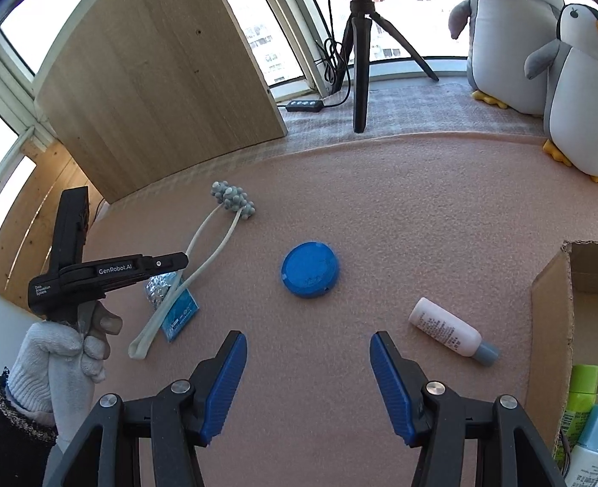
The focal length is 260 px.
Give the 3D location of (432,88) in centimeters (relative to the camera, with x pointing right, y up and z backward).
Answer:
(20.4, 24.9, -32.0)

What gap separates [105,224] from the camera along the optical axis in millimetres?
536

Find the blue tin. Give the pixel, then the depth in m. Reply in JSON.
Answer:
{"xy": [310, 270], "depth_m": 0.219}

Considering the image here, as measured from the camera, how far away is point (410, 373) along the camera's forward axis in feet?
0.251

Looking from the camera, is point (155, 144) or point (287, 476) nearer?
point (287, 476)

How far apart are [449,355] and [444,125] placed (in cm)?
27.0

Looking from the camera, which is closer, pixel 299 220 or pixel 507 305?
pixel 507 305

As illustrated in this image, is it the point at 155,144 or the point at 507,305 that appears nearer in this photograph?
the point at 507,305

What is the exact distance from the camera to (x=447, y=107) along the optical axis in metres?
0.286

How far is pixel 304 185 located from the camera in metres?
0.295

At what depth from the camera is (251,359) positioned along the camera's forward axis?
210mm

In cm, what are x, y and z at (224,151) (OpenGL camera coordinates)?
(-12.6, 15.8, -41.2)

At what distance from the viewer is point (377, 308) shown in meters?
0.192

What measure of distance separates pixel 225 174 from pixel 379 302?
29.4cm

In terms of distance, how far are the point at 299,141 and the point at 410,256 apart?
0.232 m

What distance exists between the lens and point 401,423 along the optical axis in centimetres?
6.0

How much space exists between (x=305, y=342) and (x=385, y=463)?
0.380 ft

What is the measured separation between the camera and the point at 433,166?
0.241 meters
